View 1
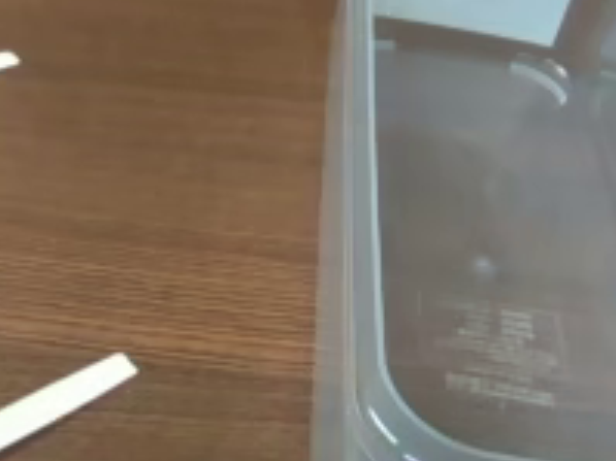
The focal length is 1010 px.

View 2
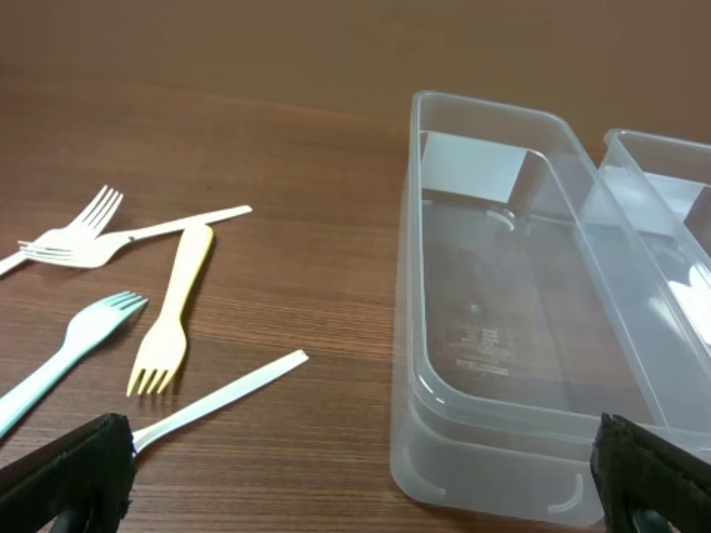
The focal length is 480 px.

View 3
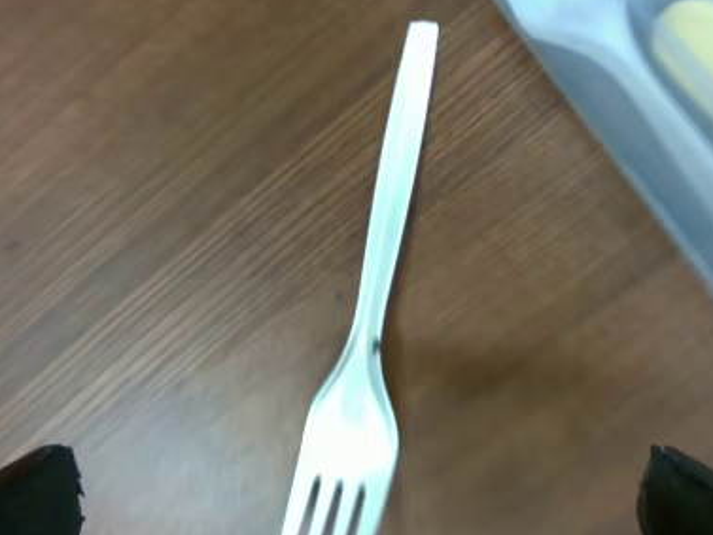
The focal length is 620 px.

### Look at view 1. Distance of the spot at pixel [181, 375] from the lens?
0.301m

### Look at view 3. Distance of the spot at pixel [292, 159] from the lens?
0.192m

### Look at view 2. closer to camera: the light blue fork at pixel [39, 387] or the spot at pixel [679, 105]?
the light blue fork at pixel [39, 387]

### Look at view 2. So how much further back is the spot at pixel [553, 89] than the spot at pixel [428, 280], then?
0.200m

